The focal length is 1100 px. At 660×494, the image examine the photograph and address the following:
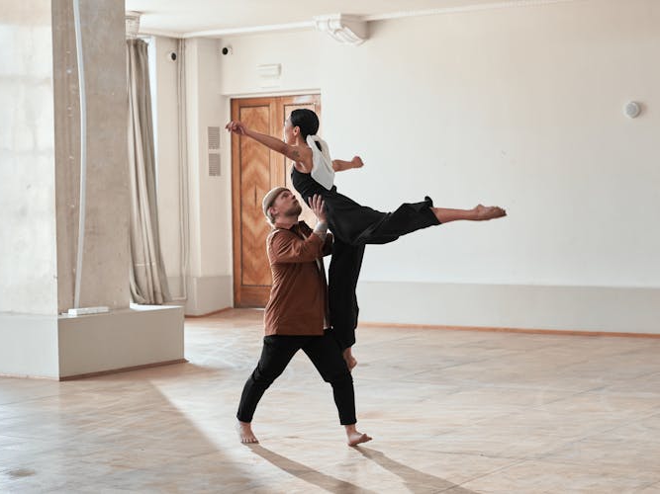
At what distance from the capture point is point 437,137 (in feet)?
36.9

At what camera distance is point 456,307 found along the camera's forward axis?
36.5 feet

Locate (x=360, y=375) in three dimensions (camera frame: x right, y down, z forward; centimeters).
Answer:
(22, 93, 792)

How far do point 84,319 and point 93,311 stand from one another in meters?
0.16

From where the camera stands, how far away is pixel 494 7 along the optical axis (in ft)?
35.5

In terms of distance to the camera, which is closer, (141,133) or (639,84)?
(639,84)

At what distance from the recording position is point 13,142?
8.12 m

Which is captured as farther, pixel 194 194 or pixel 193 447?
pixel 194 194

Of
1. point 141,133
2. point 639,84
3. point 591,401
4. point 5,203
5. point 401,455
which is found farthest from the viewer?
point 141,133

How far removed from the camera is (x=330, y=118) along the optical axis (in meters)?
11.9

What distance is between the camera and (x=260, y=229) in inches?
510

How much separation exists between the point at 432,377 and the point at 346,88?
4836 mm

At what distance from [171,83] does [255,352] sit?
455 cm

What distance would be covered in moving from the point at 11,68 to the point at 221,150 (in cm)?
506

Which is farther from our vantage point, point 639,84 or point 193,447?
point 639,84

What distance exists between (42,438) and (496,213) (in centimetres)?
272

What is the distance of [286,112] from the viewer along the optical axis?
41.7 feet

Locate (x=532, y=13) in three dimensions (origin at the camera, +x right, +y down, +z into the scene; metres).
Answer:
(1.96, -2.26, 10.63)

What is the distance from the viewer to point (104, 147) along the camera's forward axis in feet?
26.7

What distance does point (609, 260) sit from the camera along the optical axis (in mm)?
10344

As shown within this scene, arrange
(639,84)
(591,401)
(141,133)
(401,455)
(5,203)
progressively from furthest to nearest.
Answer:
(141,133) → (639,84) → (5,203) → (591,401) → (401,455)

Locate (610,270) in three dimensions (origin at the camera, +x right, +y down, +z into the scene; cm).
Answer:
(263, 22, 1034)

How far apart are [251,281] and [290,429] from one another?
7.27 meters
